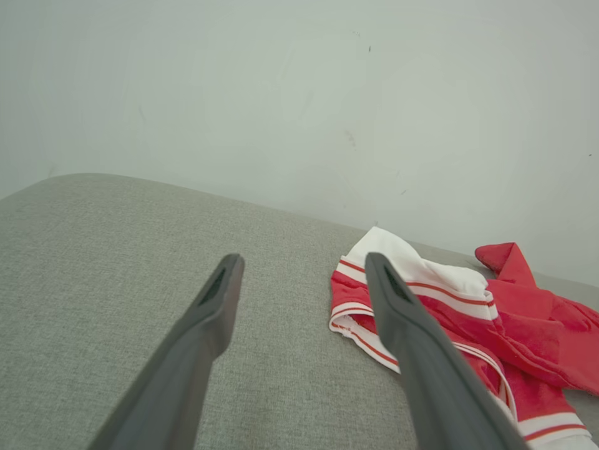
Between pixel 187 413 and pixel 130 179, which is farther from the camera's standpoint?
pixel 130 179

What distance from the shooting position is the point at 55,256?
0.797 feet

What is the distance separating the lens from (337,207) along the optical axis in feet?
2.293

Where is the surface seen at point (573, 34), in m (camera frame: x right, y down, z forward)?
(0.531, -0.370, 0.579)

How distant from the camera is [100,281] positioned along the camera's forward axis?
22.9 centimetres

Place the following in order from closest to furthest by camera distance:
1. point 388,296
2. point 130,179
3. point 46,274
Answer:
1. point 388,296
2. point 46,274
3. point 130,179

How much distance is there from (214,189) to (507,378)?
59.7 cm

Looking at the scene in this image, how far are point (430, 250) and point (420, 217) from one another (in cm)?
29.1

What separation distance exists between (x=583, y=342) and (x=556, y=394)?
0.118 m

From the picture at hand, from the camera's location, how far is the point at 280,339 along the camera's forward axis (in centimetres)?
21.9

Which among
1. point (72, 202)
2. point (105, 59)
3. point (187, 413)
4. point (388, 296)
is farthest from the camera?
point (105, 59)

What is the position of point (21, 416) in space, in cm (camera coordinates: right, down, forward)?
(-14.1, 9.7, 14.1)

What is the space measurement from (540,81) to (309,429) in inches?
30.21

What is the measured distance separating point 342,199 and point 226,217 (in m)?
0.377

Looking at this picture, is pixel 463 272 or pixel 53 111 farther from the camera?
pixel 53 111

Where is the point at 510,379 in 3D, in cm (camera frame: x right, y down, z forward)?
(15.9, 11.7, 22.1)

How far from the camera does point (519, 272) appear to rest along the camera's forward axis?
35.0cm

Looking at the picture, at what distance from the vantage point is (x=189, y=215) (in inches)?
13.59

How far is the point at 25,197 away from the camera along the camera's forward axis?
32.2cm

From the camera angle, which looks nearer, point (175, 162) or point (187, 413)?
point (187, 413)

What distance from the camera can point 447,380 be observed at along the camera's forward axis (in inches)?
2.33

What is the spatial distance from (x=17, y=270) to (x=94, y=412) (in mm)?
143

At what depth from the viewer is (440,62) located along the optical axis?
59.1cm
